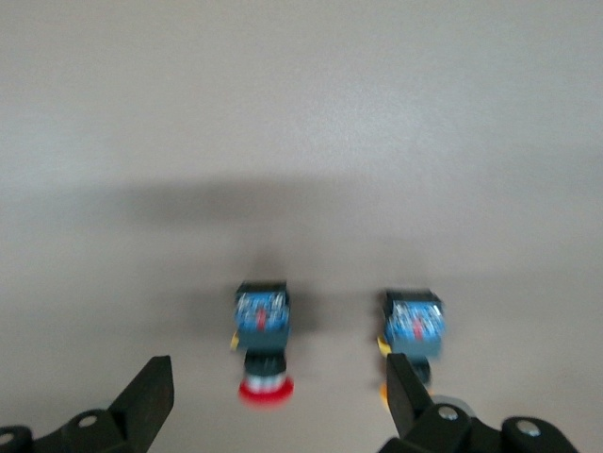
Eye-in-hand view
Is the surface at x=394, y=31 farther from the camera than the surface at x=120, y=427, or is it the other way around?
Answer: The surface at x=394, y=31.
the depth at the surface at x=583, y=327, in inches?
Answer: 10.1 in.
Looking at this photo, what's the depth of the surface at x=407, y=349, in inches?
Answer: 9.2 in.
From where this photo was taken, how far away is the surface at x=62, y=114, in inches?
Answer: 9.4 in.
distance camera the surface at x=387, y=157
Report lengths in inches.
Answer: 9.4 in.
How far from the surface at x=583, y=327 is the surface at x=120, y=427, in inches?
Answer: 11.6 in.
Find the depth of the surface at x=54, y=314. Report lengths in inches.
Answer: 10.4 in.
